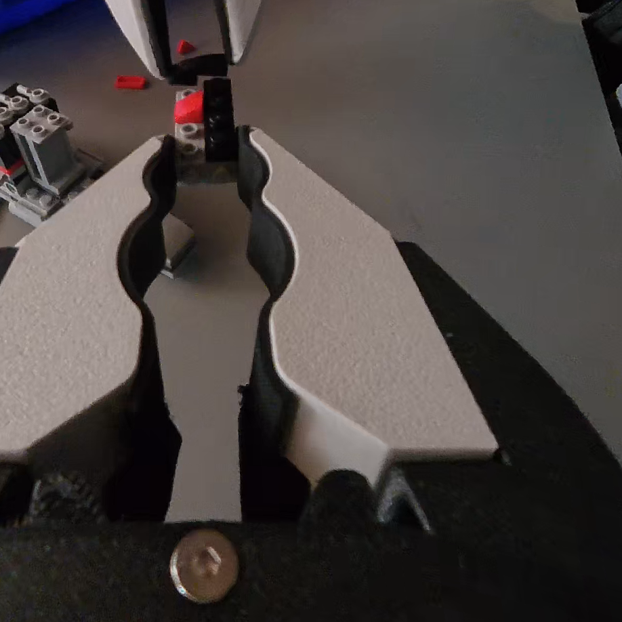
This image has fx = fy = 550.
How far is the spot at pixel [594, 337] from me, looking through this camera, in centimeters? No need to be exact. I'd estimate 22 centimeters.
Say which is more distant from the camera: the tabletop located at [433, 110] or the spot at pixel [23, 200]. the tabletop located at [433, 110]
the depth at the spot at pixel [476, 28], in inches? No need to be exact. 12 inches.
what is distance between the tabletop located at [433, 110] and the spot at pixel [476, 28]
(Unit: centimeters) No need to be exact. Approximately 8 centimeters.
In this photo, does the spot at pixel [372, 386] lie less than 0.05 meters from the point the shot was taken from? no
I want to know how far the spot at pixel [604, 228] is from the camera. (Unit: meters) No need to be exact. The camera is 0.24 meters from the spot at pixel [604, 228].
